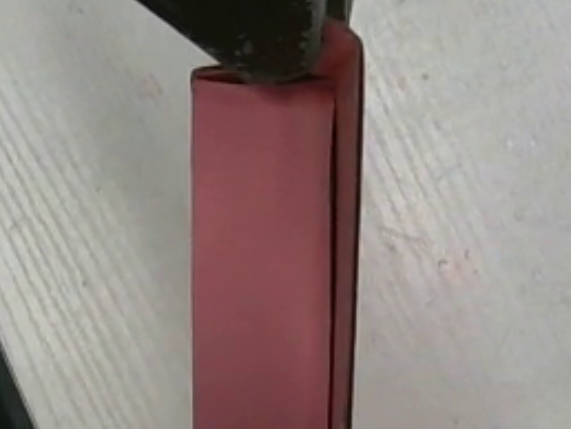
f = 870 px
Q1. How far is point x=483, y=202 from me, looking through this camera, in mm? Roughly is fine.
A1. 241

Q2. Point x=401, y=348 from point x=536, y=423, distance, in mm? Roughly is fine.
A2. 42

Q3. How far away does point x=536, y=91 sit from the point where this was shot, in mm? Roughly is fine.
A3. 243

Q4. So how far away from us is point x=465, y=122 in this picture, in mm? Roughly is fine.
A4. 242

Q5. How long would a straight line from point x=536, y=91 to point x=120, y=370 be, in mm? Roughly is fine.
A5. 137

